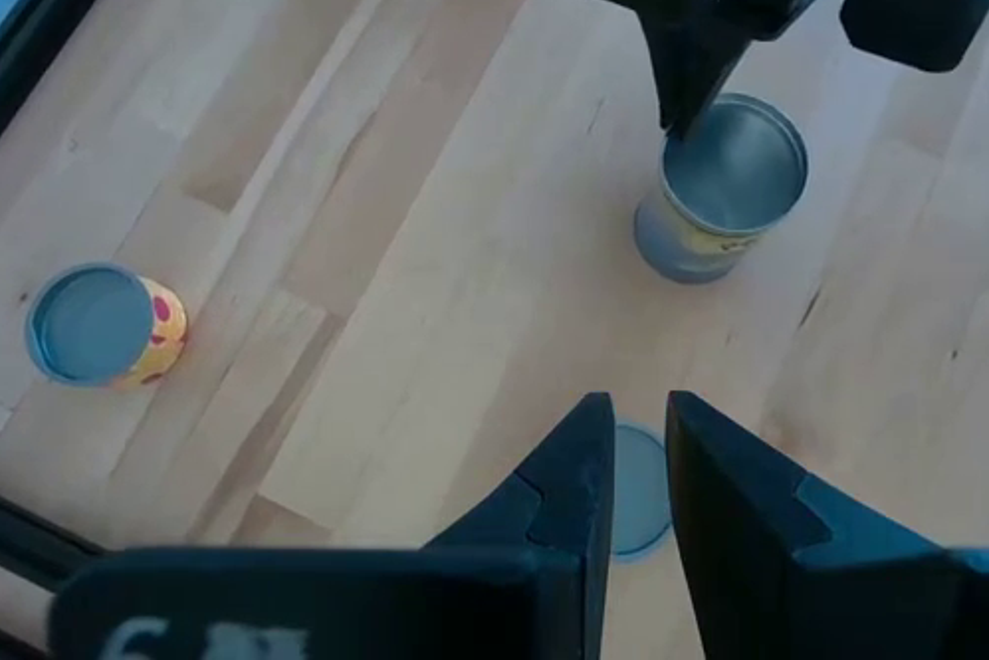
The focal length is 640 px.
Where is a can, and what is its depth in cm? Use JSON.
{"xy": [108, 314], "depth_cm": 33.3}
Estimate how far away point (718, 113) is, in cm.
29.3
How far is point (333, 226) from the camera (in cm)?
37.8
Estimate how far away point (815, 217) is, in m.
0.388
